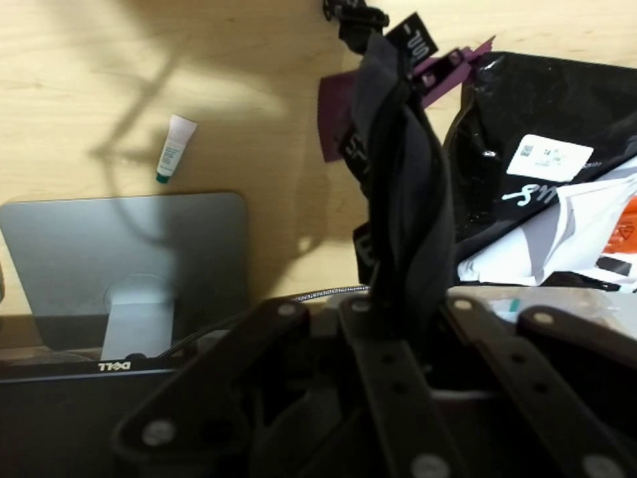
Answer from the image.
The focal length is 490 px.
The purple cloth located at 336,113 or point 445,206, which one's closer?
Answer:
Point 445,206.
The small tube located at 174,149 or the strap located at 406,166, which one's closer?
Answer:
The strap.
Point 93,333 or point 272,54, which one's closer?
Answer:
Point 272,54.
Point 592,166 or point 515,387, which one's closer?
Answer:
Point 515,387.
